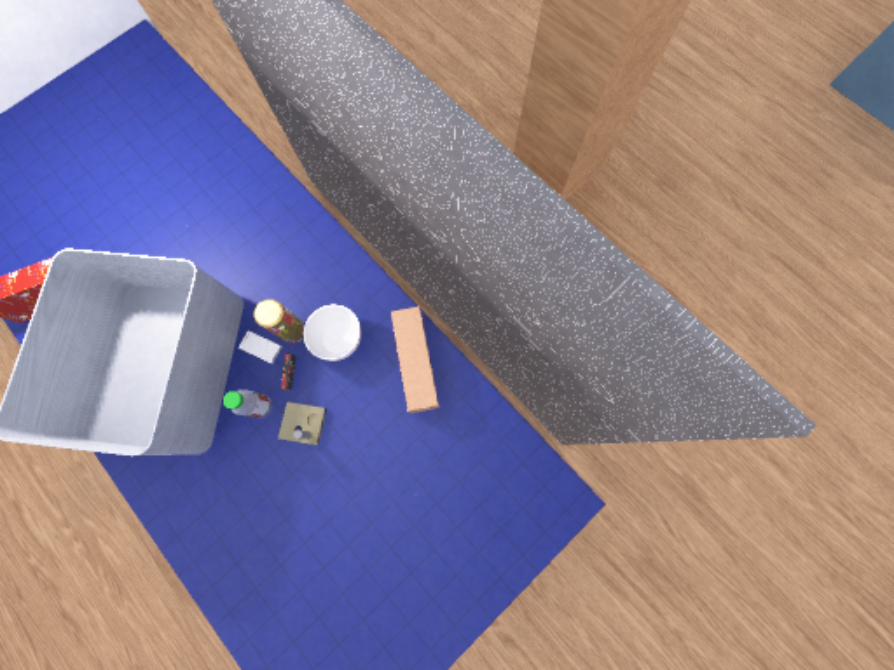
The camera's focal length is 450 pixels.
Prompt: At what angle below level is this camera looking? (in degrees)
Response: 76

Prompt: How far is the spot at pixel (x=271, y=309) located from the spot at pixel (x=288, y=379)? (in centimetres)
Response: 16

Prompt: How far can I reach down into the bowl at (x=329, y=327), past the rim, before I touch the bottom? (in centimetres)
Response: 5

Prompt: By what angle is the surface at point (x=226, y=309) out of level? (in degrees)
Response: 90

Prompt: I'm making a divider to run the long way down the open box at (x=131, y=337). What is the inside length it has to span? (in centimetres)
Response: 33

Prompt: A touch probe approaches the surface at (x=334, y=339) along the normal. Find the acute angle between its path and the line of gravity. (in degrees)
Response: 1

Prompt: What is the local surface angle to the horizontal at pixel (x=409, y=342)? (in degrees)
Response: 0

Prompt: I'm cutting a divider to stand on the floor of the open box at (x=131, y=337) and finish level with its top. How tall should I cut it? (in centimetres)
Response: 18

